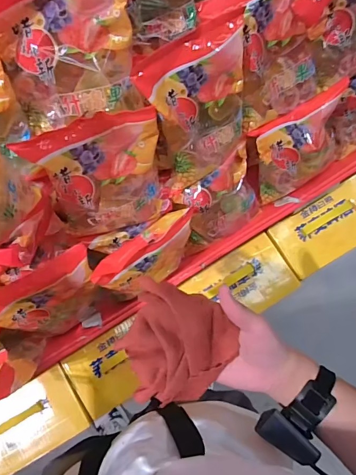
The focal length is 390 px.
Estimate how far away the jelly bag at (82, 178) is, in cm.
51.4
